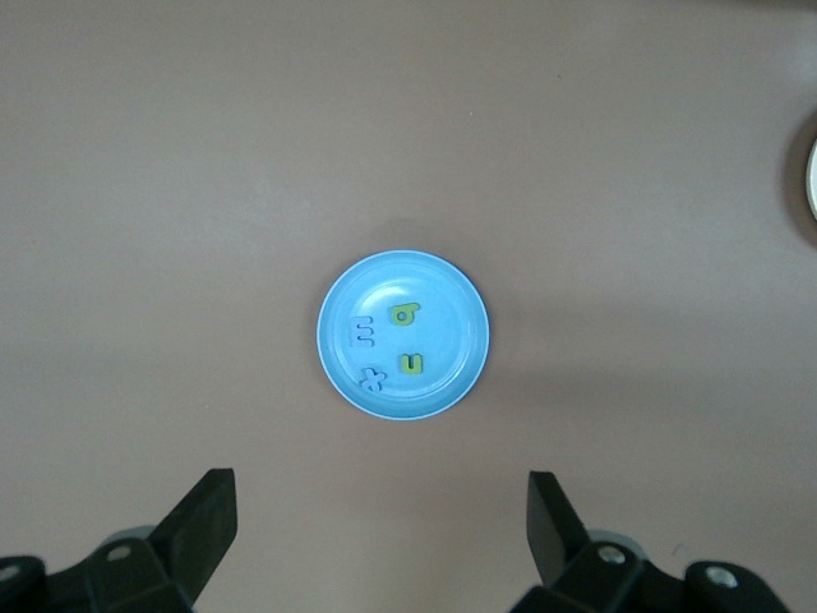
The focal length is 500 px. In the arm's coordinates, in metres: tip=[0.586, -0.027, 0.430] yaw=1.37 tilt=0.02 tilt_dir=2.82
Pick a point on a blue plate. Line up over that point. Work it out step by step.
Blue plate: pixel (404, 318)
Where the gripper would land: (403, 339)
Gap right in the picture ≈ 0.001 m
Gap up in the picture ≈ 0.026 m
Picture right, in the arm's axes = (cos(yaw), sin(yaw)) = (cos(1.37), sin(1.37)) = (0.199, 0.980)
Picture up, in the arm's axes = (-sin(yaw), cos(yaw)) = (-0.980, 0.199)
Move = gap right × picture right + gap up × picture up = 0.001 × (0.199, 0.980) + 0.026 × (-0.980, 0.199) = (-0.025, 0.006) m
Goal = tip + move = (0.586, -0.027) + (-0.025, 0.006) = (0.561, -0.021) m
Length of the move = √((-0.025)² + 0.006²) = 0.026 m
Already lined up (within 0.02 m)? 0.026 ≥ 0.02, so no
